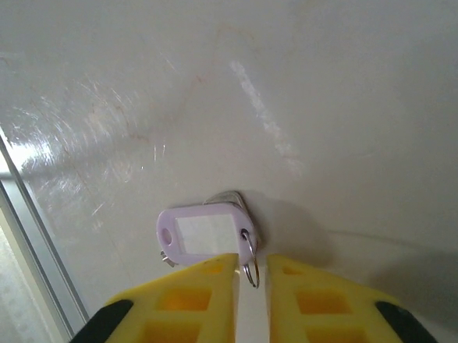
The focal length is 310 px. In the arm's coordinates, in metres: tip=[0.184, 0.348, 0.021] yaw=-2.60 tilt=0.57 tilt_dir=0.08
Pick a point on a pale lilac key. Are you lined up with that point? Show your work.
Pale lilac key: at (204, 235)
Where the gripper would land: (262, 257)
Error right in the image ~ -0.026 m
Error up in the image ~ 0.000 m
Image right, in the arm's axes = (cos(yaw), sin(yaw)) = (cos(-2.60), sin(-2.60)) = (-0.857, -0.516)
Image up, in the arm's axes = (-sin(yaw), cos(yaw)) = (0.516, -0.857)
Move = error right * image right + error up * image up = -0.026 * (-0.857, -0.516) + 0.000 * (0.516, -0.857) = (0.022, 0.013) m
Target = tip + move = (0.184, 0.348) + (0.022, 0.013) = (0.206, 0.361) m
Distance to move = sqrt(0.022**2 + 0.013**2) = 0.026 m
Lined up (within 0.02 m)? 0.026 >= 0.02, so no
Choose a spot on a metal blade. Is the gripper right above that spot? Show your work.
Metal blade: at (230, 199)
Where the gripper would land: (262, 257)
Error right in the image ~ -0.014 m
Error up in the image ~ 0.018 m
Image right, in the arm's axes = (cos(yaw), sin(yaw)) = (cos(-2.60), sin(-2.60)) = (-0.857, -0.516)
Image up, in the arm's axes = (-sin(yaw), cos(yaw)) = (0.516, -0.857)
Move = error right * image right + error up * image up = -0.014 * (-0.857, -0.516) + 0.018 * (0.516, -0.857) = (0.021, -0.008) m
Target = tip + move = (0.184, 0.348) + (0.021, -0.008) = (0.205, 0.340) m
Distance to move = sqrt(0.021**2 + (-0.008)**2) = 0.022 m
Lined up (within 0.02 m)? 0.022 >= 0.02, so no
